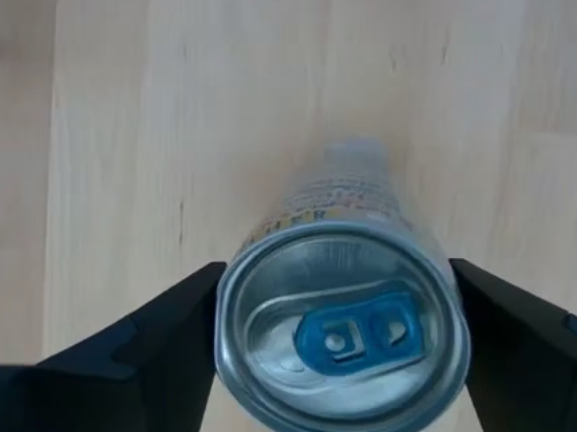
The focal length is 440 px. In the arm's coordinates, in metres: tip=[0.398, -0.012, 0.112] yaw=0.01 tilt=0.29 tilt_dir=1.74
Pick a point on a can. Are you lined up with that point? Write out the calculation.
Can: at (344, 348)
Spot straight below the gripper: (325, 279)
Error right in the image ≈ 0.003 m
Error up in the image ≈ -0.011 m
Image right, in the arm's axes = (cos(yaw), sin(yaw)) = (cos(0.01), sin(0.01)) = (1.000, 0.010)
Image up, in the arm's axes = (-sin(yaw), cos(yaw)) = (-0.010, 1.000)
Move = error right × image right + error up × image up = 0.003 × (1.000, 0.010) + (-0.011) × (-0.010, 1.000) = (0.003, -0.011) m
New position = tip + move = (0.398, -0.012) + (0.003, -0.011) = (0.401, -0.023) m
Distance to move = √(0.003² + (-0.011)²) = 0.011 m
Lined up (within 0.02 m)? 0.011 < 0.02, so yes
